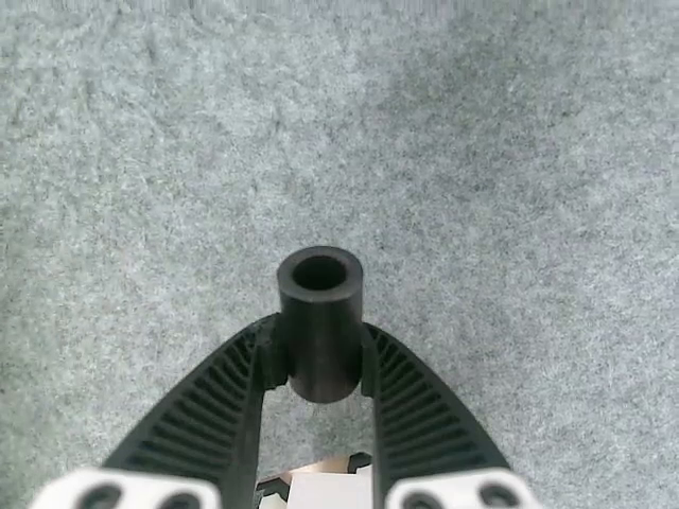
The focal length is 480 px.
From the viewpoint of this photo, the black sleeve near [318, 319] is 4.5 inches away.
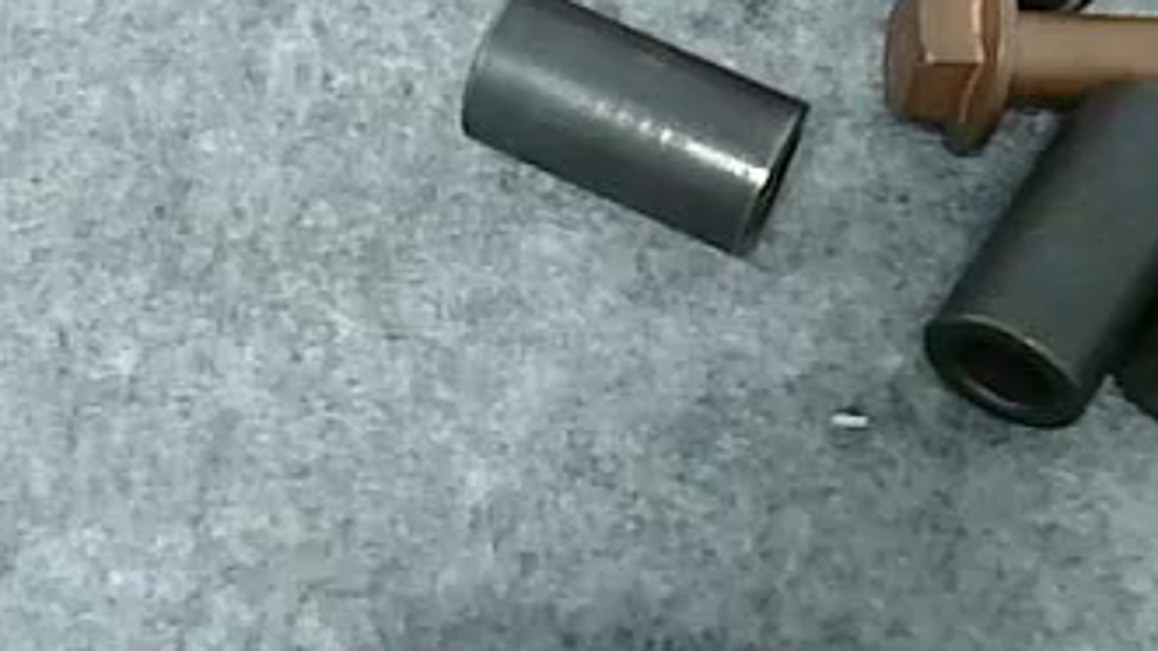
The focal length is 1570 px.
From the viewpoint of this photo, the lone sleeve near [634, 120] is 6.5 inches away.
